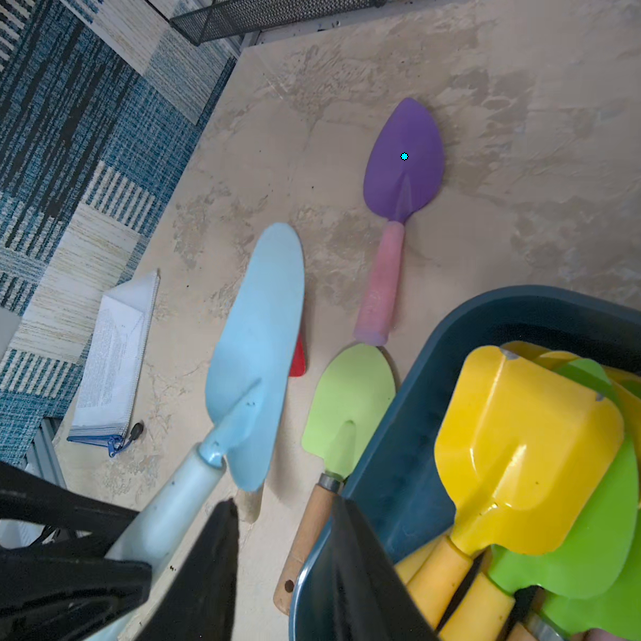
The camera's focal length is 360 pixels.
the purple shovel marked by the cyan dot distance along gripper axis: 29cm
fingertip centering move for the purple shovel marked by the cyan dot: right 11cm and up 6cm
